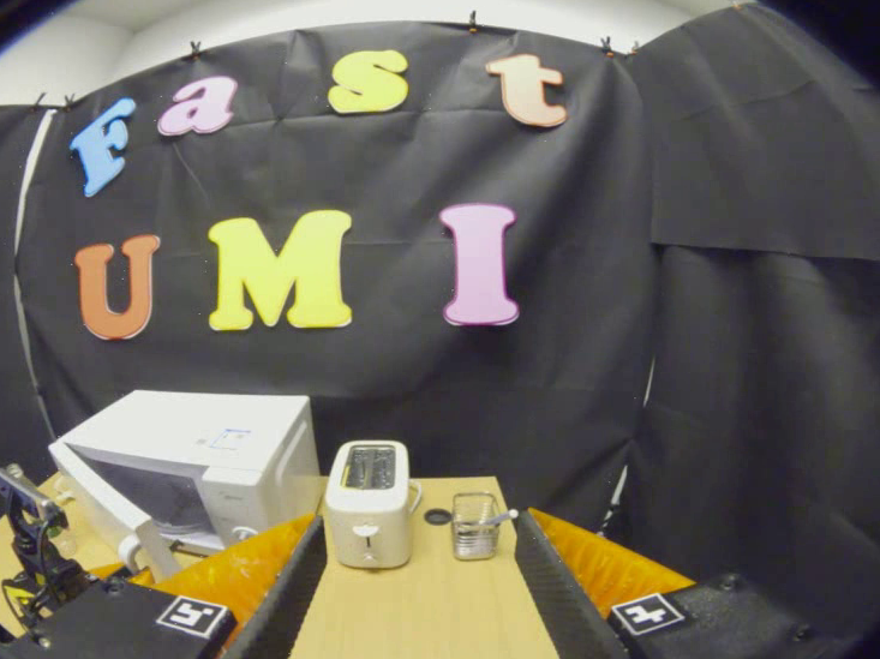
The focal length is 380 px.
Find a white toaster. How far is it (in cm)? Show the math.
Pixel: (367, 510)
Opposite edges: (325, 504), (417, 504)
Size in the image = 417 - 325 = 92 px
Physical size ≈ 14.2 cm
Distance = focal length * physical size / size in the image = 380 * 14.2 / 92 = 58.7 cm
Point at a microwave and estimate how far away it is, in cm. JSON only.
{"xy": [186, 462], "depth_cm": 46.2}
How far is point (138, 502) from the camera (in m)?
0.602
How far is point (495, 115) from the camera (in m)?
0.710
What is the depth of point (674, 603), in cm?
6.2
